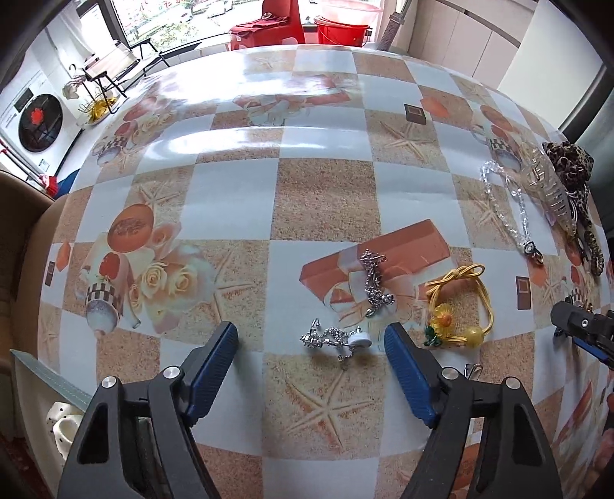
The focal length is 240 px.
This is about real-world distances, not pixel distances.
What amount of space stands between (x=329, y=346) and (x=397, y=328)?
1.46 inches

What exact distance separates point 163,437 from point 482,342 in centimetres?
15.5

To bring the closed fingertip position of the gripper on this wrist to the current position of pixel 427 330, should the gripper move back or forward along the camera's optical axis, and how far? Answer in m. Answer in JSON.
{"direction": "back", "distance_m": 0.018}

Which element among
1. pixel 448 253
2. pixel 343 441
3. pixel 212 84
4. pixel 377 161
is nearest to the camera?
pixel 343 441

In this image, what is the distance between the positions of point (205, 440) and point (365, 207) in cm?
17.4

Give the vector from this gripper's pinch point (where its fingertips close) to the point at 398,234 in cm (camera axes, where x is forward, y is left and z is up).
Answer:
(0.7, -5.5, 5.2)

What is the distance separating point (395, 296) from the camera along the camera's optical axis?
0.13m

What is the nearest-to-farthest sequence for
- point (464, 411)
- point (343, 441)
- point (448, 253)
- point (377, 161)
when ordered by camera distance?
point (464, 411)
point (343, 441)
point (448, 253)
point (377, 161)

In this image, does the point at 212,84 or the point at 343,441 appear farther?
the point at 212,84

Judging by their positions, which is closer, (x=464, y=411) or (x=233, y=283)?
(x=464, y=411)

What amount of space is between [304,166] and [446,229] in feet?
0.35

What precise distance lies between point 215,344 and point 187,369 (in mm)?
19

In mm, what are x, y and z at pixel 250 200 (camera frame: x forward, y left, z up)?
(145, 38, 40)

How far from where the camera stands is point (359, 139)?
16.1cm

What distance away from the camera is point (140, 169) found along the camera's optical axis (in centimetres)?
15.8

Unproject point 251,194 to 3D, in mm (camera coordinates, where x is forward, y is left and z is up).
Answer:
(147, 38, 45)

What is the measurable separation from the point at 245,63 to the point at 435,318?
1.017ft

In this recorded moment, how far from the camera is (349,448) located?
0.10 metres

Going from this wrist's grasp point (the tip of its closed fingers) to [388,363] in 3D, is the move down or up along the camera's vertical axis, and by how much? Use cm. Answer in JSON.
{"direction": "down", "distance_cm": 2.0}

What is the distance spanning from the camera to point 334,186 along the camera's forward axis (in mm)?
148

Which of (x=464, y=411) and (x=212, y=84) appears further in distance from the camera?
(x=212, y=84)

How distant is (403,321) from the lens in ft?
0.40

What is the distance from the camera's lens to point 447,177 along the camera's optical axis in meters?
0.15

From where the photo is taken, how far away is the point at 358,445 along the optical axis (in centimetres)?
10.1

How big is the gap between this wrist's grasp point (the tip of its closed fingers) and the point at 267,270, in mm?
39

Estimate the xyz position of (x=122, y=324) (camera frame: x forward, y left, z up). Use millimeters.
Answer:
(120, 127, -42)

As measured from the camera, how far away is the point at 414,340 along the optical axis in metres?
0.12
